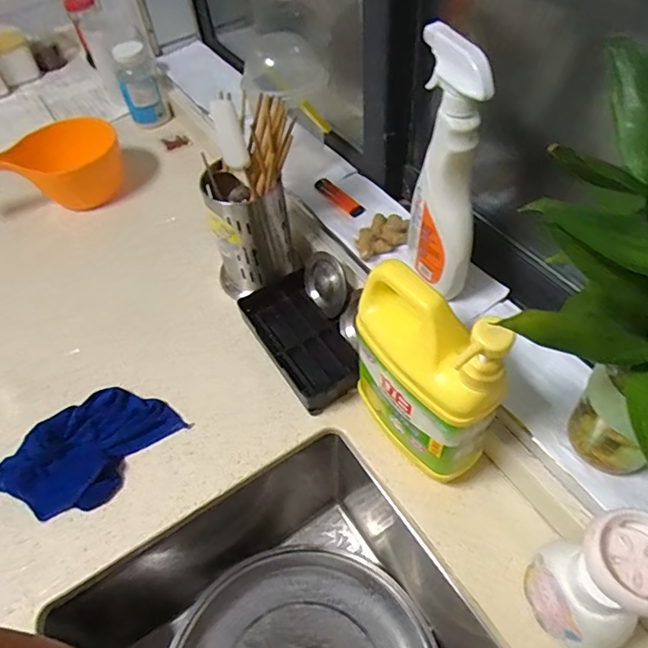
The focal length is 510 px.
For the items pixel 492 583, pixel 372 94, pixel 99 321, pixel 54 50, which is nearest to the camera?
pixel 492 583

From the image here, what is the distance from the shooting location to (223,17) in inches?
41.02

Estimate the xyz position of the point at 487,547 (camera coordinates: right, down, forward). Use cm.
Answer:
(16.2, 22.1, 51.0)

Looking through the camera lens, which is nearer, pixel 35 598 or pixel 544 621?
pixel 544 621

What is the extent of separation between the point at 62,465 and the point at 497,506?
46.8cm

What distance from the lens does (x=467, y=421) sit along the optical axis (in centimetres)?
41.7

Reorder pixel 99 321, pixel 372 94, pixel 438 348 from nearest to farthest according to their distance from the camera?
pixel 438 348, pixel 372 94, pixel 99 321

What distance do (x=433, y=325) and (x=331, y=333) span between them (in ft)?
0.872

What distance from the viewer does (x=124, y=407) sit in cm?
61.7

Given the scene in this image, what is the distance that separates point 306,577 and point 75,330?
17.72 inches

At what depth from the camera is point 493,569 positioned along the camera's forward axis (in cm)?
49.7

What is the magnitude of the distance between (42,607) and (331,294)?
45.4 centimetres

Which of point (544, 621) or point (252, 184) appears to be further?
point (252, 184)

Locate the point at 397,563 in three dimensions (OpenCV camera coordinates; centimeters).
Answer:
(9.8, 32.2, 69.2)

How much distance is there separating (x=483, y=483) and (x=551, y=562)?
0.126 meters

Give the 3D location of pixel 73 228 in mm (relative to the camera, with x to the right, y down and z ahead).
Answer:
(-449, -170, 922)

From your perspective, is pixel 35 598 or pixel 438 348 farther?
pixel 35 598

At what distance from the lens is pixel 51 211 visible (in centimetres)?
86.5

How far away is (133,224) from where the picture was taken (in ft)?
2.965

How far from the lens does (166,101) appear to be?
1.025m

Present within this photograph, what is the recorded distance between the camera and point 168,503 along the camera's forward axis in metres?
0.551

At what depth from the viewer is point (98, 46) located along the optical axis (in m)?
1.079

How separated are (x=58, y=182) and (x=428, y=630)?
2.834ft
